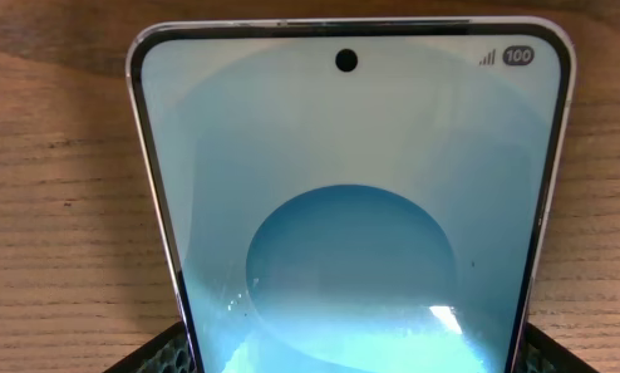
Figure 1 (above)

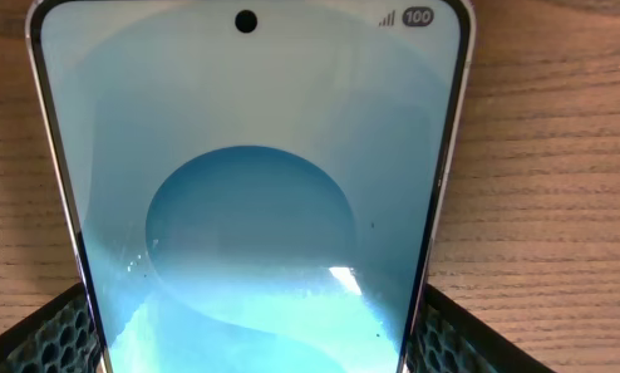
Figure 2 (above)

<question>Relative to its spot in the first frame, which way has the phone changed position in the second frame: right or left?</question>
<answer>left</answer>
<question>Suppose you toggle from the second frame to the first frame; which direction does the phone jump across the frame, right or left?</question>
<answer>right</answer>
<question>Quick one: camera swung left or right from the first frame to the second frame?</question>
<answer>right</answer>
